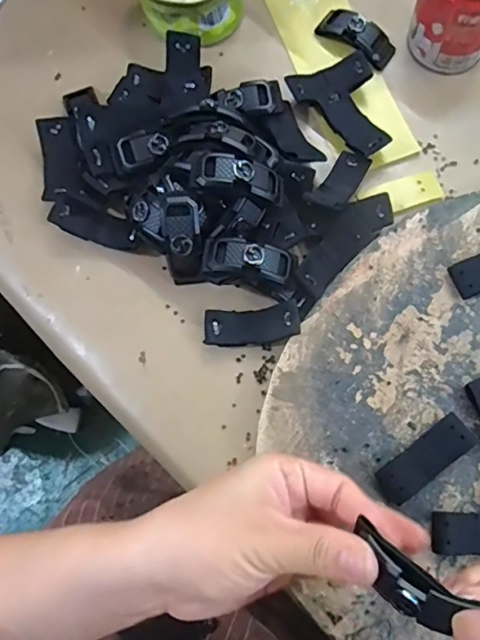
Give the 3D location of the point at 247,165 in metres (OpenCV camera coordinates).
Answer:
(0.007, -0.101, 0.342)

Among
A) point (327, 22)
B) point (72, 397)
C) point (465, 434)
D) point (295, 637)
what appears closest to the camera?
point (465, 434)

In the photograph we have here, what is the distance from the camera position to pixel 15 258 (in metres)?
0.391

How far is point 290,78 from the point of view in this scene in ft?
1.328

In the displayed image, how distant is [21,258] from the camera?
0.390 m

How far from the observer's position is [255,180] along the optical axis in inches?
13.46

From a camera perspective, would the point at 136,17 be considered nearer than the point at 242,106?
No

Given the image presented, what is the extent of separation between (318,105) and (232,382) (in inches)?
8.88

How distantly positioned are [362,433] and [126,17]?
398 mm

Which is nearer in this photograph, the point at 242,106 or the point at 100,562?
the point at 100,562

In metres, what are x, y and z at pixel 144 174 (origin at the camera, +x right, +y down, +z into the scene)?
(-0.067, -0.104, 0.382)

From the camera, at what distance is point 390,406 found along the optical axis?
0.321 metres

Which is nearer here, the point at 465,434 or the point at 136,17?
the point at 465,434

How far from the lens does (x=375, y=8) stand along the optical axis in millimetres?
448

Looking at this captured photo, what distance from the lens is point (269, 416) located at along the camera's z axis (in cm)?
32.6

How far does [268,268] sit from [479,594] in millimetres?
226

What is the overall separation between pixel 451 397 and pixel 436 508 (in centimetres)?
7.3

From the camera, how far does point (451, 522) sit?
285 mm

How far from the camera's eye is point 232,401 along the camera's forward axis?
0.346 meters

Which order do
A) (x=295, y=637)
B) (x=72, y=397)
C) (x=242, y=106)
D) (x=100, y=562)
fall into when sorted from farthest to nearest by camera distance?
(x=72, y=397)
(x=242, y=106)
(x=295, y=637)
(x=100, y=562)

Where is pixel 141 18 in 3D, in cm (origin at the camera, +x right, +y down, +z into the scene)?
(-8.0, -25.2, 45.6)

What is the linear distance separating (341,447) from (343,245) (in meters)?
0.145

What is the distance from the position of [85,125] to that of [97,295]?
4.77 inches
